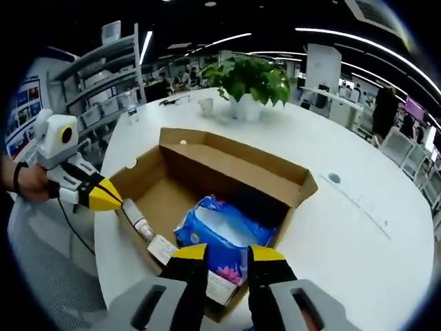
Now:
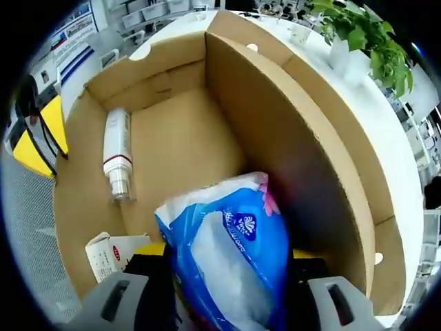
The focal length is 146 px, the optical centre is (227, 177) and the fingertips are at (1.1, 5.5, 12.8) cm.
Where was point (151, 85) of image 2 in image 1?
[142, 181]
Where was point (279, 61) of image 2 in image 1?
[200, 141]
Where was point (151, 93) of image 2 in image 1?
[143, 186]
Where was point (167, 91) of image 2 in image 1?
[150, 182]
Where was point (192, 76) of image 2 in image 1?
[161, 170]
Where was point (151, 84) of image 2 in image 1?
[142, 180]
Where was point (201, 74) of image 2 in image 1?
[165, 168]
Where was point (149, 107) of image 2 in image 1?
[144, 195]
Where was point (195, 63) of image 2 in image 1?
[160, 163]
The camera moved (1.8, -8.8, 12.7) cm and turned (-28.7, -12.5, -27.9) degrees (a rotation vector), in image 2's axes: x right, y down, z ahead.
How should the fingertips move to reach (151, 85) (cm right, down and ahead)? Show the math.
Match in image 1: (142, 181)
Lens distortion: too large to triangulate
Depth ≈ 13.6 cm
Right of the camera ≈ -9.4 cm
Down from the camera ≈ -11.4 cm
From the fingertips = (right, down, depth) - fingertips = (-9.4, -11.4, 13.6) - (1.1, 5.5, 12.8) = (-10.5, -16.9, 0.8) cm
Between the fingers? no
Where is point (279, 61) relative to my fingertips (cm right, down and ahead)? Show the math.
Match in image 1: (200, 141)
Lens distortion: too large to triangulate
Depth ≈ 17.2 cm
Right of the camera ≈ 8.5 cm
Down from the camera ≈ -19.1 cm
From the fingertips = (right, down, depth) - fingertips = (8.5, -19.1, 17.2) - (1.1, 5.5, 12.8) = (7.4, -24.6, 4.4) cm
Between the fingers? no
